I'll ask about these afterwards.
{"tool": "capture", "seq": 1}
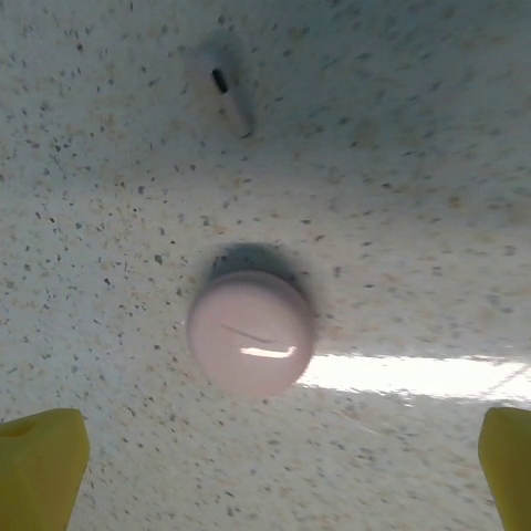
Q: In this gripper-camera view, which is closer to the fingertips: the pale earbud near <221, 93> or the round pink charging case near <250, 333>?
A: The round pink charging case
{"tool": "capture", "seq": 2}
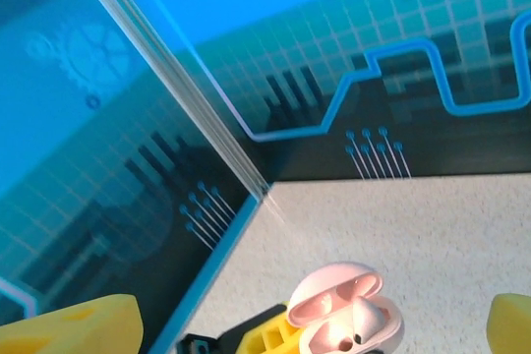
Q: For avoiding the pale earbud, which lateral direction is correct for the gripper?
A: Left
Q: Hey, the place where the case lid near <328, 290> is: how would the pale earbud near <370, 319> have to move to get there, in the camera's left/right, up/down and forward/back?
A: 0.7 inches left, then 0.4 inches up, then 0.5 inches forward
